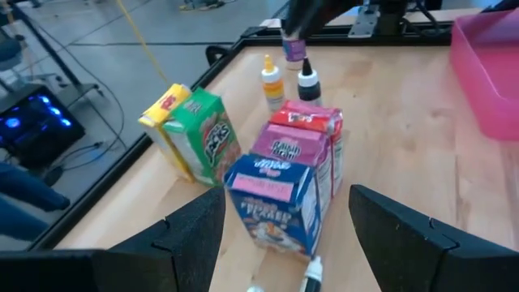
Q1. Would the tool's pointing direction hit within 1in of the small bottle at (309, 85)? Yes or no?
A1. no

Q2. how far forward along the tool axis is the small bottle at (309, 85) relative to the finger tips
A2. about 28.9cm

